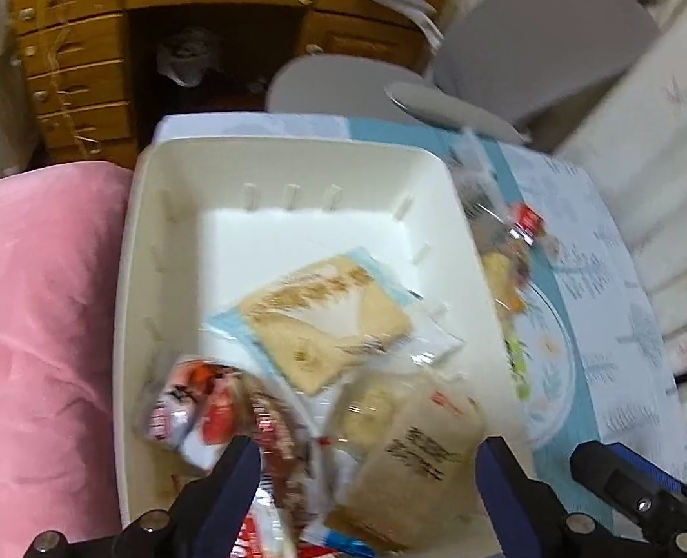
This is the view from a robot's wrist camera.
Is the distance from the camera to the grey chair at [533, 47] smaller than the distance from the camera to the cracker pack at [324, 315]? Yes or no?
No

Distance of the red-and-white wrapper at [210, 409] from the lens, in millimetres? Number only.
218

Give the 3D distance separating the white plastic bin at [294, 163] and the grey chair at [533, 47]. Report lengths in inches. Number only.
24.5

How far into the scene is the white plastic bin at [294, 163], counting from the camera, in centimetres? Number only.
32.9

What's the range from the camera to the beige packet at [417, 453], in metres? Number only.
0.244

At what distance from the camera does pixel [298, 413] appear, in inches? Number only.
9.7

